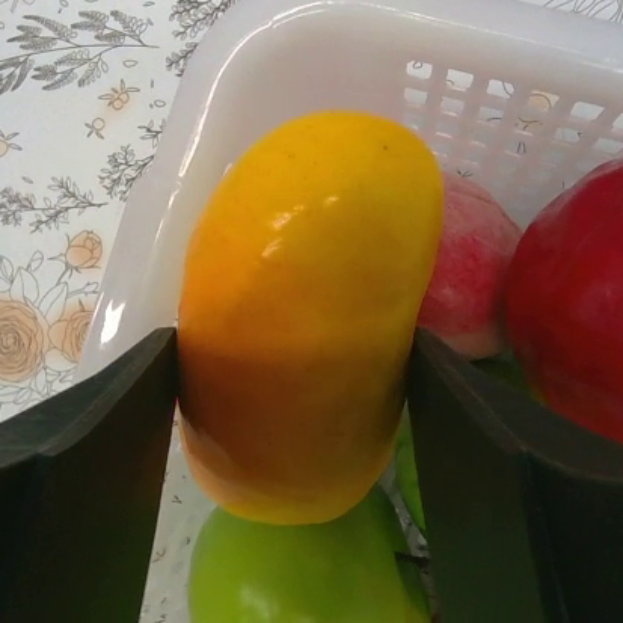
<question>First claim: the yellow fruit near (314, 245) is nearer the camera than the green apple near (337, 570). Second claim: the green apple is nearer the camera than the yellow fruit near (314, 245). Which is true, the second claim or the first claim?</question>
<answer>the first claim</answer>
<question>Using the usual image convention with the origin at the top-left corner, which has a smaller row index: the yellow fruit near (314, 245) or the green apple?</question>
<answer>the yellow fruit</answer>
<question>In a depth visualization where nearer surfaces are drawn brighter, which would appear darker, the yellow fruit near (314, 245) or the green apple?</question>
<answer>the green apple</answer>
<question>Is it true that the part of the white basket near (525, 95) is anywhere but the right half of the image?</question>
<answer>no</answer>
